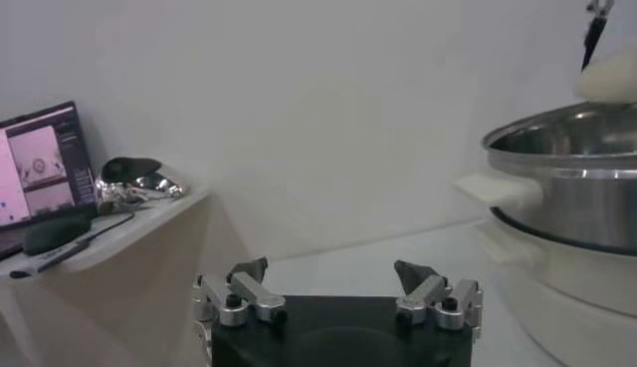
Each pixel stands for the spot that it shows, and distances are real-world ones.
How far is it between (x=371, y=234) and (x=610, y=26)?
574 millimetres

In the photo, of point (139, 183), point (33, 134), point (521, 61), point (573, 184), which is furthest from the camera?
point (33, 134)

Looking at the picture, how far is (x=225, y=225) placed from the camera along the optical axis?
2.497 feet

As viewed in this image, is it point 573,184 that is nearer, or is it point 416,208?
point 573,184

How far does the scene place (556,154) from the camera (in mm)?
414

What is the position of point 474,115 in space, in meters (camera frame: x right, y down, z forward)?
(0.302, -0.136, 0.638)

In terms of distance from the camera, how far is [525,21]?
0.585 m

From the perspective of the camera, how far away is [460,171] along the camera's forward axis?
2.189 ft

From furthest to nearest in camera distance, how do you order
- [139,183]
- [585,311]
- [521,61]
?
[139,183]
[521,61]
[585,311]

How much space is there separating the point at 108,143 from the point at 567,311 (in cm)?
86.7

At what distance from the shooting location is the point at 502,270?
498 mm

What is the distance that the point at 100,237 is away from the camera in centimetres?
48.6

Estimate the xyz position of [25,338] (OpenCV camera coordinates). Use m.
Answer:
(-0.829, 0.430, 0.915)

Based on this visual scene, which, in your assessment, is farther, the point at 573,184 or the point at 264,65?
the point at 264,65

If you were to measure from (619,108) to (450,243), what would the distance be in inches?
12.80

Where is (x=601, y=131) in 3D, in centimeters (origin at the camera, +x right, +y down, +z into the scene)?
(35.4, -6.7, 40.7)

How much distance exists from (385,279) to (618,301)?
34.8 centimetres

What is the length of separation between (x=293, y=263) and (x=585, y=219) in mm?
566

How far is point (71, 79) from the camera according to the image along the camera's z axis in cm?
72.5

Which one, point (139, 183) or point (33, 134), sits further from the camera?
point (33, 134)

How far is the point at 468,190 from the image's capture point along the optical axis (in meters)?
0.310

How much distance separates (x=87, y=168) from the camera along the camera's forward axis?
0.732 meters

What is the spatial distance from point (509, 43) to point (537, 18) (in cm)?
5.9
